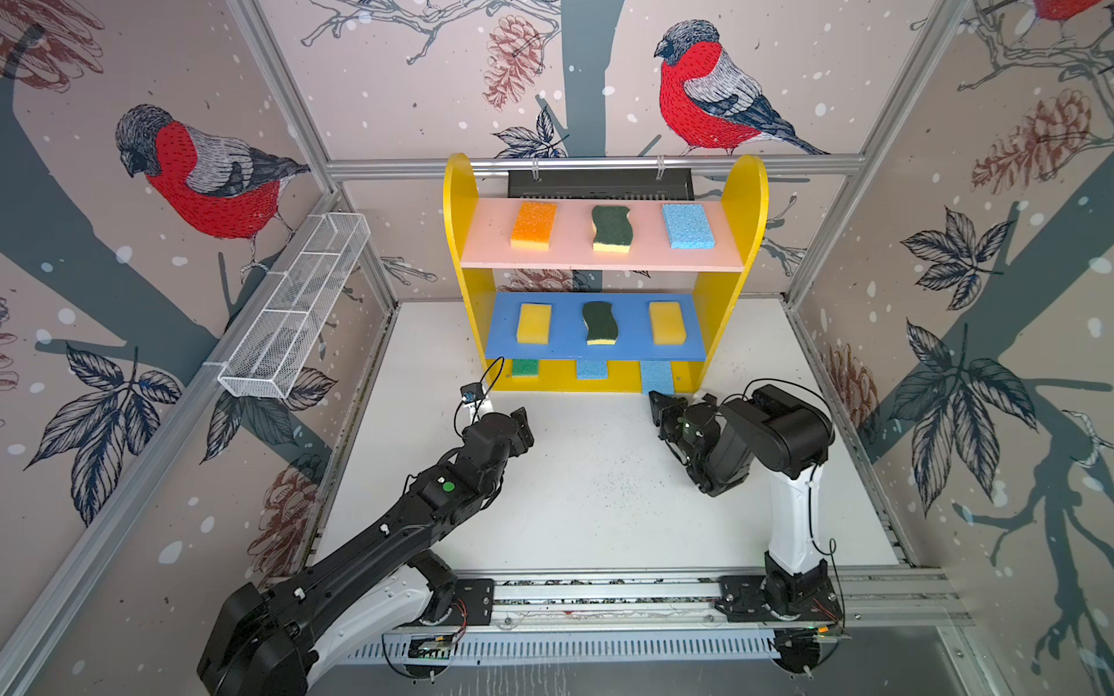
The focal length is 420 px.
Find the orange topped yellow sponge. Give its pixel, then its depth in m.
(534, 221), 0.768 m
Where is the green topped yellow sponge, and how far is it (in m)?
(522, 368), 1.040 m
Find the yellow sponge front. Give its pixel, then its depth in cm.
(669, 328), 95.0 cm
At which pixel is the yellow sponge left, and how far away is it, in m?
(533, 326), 0.953 m
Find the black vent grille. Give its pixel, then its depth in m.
(599, 185), 0.938 m
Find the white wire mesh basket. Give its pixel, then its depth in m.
(272, 353), 0.721 m
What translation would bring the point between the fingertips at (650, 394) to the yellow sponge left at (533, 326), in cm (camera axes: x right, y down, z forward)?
-27.3, -16.2, -5.0
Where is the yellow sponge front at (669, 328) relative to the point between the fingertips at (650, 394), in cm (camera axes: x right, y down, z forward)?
3.3, -15.7, -5.4
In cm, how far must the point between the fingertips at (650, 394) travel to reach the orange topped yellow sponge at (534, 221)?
49.2
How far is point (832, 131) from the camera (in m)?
0.903
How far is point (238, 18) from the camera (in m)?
0.719
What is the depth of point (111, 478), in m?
0.523
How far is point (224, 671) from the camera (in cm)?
41.4
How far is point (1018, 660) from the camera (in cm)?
65.0
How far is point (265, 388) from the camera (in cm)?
65.0
